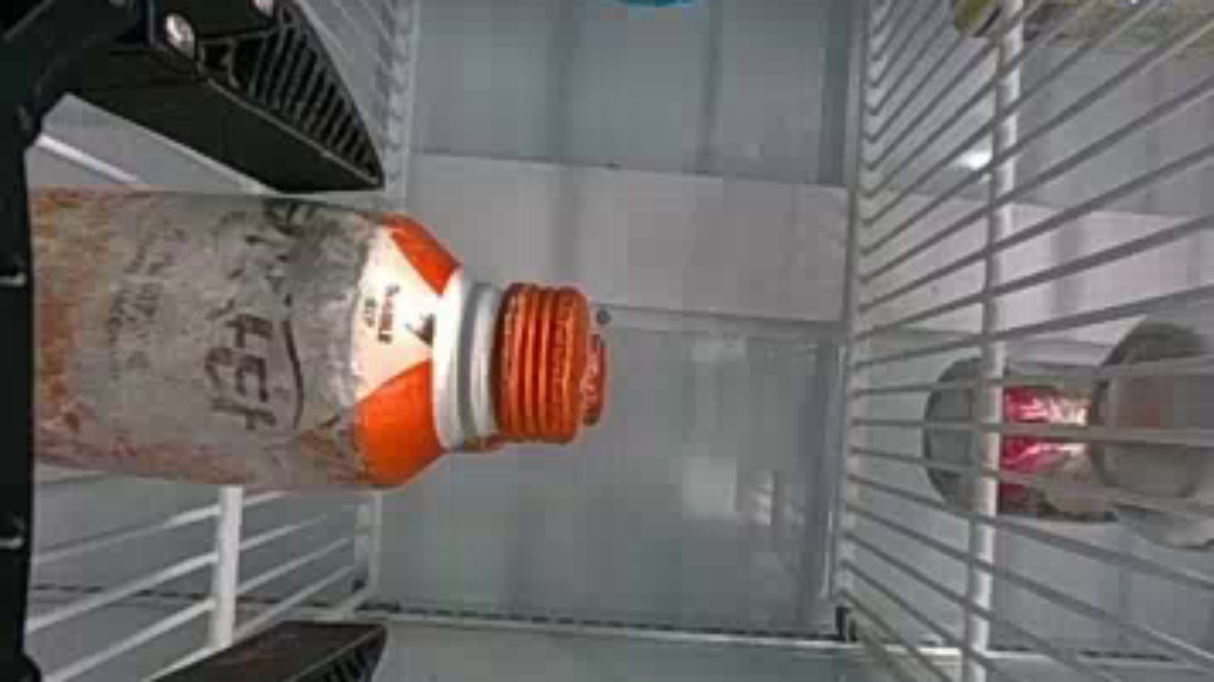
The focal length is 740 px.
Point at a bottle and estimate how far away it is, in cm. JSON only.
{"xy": [240, 335], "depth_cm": 14.7}
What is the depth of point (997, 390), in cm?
27.8
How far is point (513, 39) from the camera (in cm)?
46.5
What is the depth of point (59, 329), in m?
0.15
